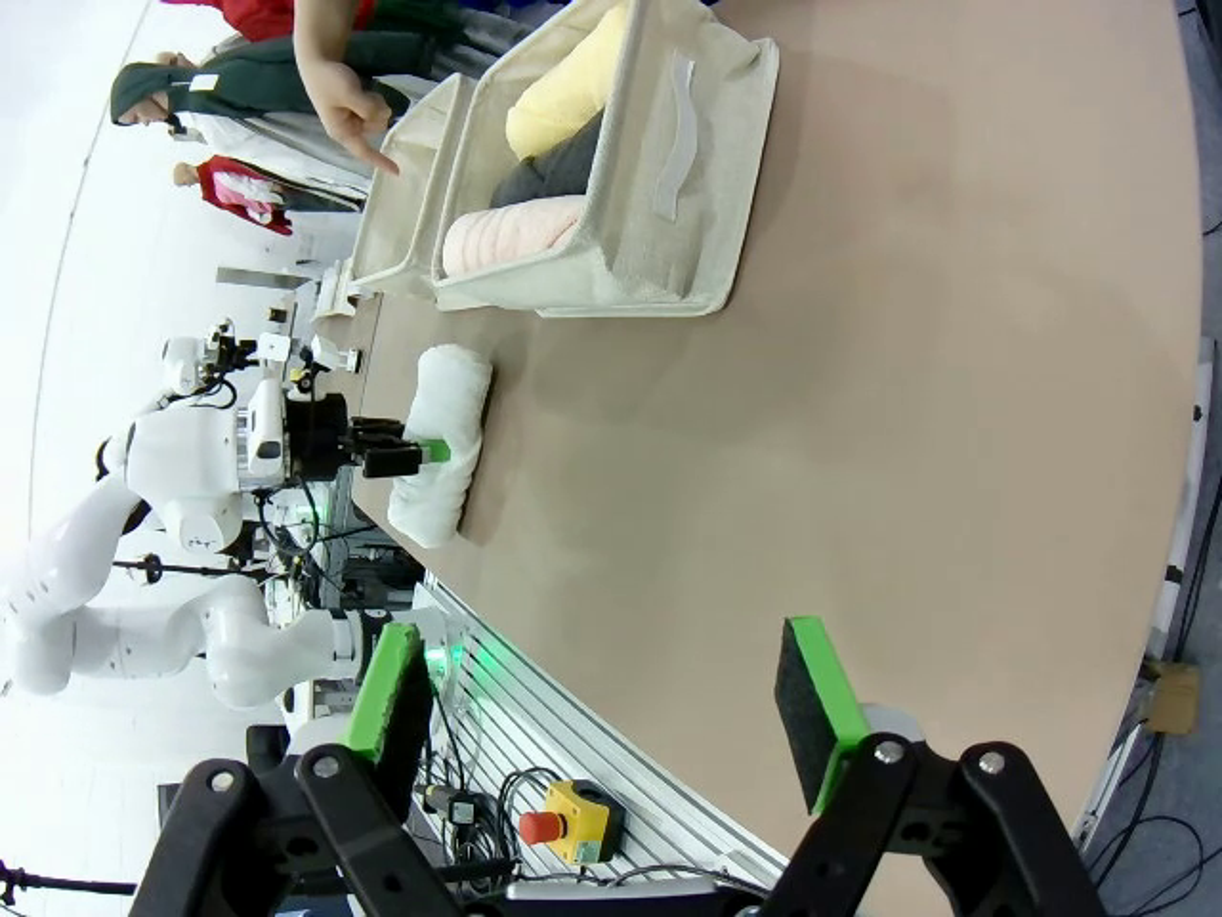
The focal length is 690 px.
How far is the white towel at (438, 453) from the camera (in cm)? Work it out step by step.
True span ≈ 22.0 cm
Edge pixels: (420, 544), (461, 346)
Apparent span = √((461 - 420)² + (544 - 346)²) = 202 px
Distance = focal length · true span / apparent span = 690 · 22.0 / 202 = 75.1 cm
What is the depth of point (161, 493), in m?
0.581
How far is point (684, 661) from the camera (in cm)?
44.8
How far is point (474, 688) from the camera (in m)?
1.038
